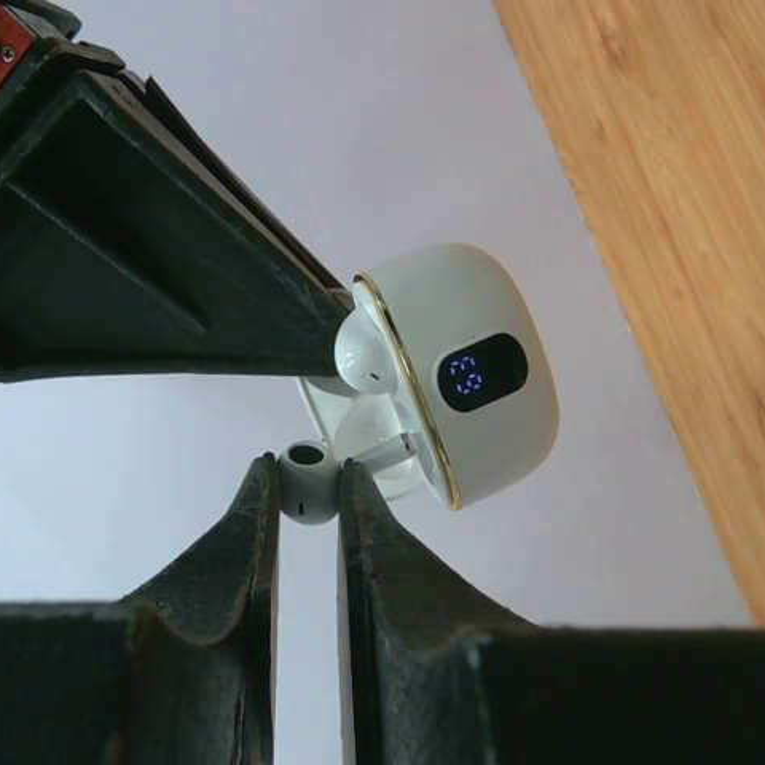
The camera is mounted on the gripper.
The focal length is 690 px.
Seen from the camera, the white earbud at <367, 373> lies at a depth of 14 cm.
